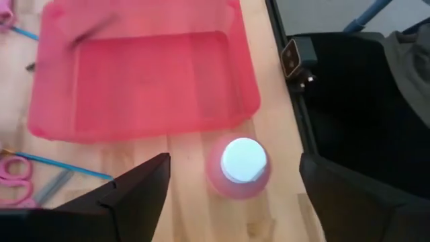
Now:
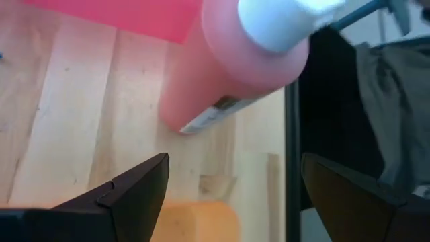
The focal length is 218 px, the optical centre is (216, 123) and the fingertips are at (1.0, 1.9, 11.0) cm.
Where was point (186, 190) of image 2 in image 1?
[239, 239]
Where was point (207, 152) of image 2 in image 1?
[247, 205]
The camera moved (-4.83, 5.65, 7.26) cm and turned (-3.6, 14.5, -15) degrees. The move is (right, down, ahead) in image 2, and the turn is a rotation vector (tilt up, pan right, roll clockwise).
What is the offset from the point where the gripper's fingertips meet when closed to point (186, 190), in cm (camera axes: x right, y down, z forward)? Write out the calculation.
Same point in image 1: (239, 239)
Lens distortion: small
Corrected for the turn = (239, 239) rotated by (3.6, -14.5, 15) degrees = (155, 219)
Shift in x = 155 - 186 = -31 px
Pixels from centre = 155 - 216 = -61 px
Depth = (focal length * move right - pixels from centre * move ahead) / shift = (218 * (-4.83) - (-61) * 7.26) / (-31) = (-1052.94 - (-442.86)) / (-31) = -610.08 / (-31) = 19.7 cm
Right of the camera = (x - centre x) * depth / focal length = (186 - 216) * 19.7 / 218 = -2.7 cm
Down from the camera = (y - centre y) * depth / focal length = (190 - 123) * 19.7 / 218 = 6.1 cm
From the fingertips = (right, down, depth) - fingertips = (-2.7, 6.1, 19.7) - (1.0, 1.9, 11.0) = (-3.7, 4.2, 8.7) cm
If I closed now, would that point be between the fingertips? no
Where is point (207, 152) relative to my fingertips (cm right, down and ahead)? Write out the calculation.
Same point in image 1: (247, 205)
Lens distortion: small
Corrected for the turn = (247, 205) rotated by (3.6, -14.5, 15) degrees = (172, 188)
Shift in y = 188 - 152 = 36 px
Pixels from centre = 188 - 123 = 65 px
Depth = (focal length * move down - pixels from centre * move ahead) / shift = (218 * 5.65 - 65 * 7.26) / 36 = (1231.7 - 471.9) / 36 = 759.8 / 36 = 21.1 cm
Right of the camera = (x - centre x) * depth / focal length = (207 - 216) * 21.1 / 218 = -0.9 cm
Down from the camera = (y - centre y) * depth / focal length = (152 - 123) * 21.1 / 218 = 2.8 cm
From the fingertips = (right, down, depth) - fingertips = (-0.9, 2.8, 21.1) - (1.0, 1.9, 11.0) = (-1.9, 0.9, 10.1) cm
If I closed now, would that point be between the fingertips? no
